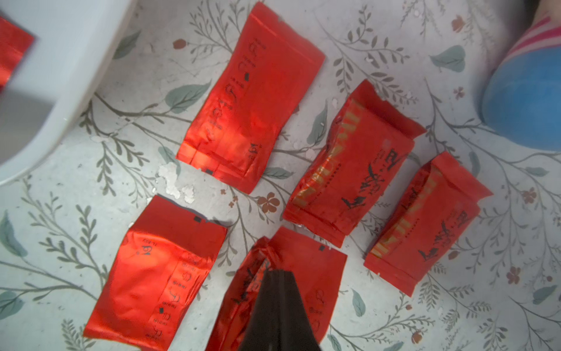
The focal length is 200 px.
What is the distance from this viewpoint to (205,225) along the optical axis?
0.451 ft

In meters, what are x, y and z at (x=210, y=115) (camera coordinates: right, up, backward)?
(-0.041, 0.033, -0.120)

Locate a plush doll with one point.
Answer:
(527, 106)

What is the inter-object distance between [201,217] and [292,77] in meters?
0.11

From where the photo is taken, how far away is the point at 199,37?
0.419ft

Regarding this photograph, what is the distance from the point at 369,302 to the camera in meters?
0.17

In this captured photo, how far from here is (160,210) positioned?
13.0 cm

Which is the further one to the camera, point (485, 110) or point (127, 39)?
point (485, 110)

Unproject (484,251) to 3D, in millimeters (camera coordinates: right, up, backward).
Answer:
(198, -71, -187)

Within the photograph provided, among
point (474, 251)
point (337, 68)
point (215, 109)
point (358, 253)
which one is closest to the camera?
point (215, 109)

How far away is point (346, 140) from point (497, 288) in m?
0.23

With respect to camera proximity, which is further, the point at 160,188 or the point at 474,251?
the point at 474,251

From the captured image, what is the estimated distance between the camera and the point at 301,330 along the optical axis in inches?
2.40

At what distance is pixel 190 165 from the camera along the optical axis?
136 mm

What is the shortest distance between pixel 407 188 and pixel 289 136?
10.9 cm

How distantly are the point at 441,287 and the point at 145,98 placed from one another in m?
0.28

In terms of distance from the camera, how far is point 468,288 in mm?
189

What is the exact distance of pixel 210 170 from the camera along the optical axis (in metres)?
0.13
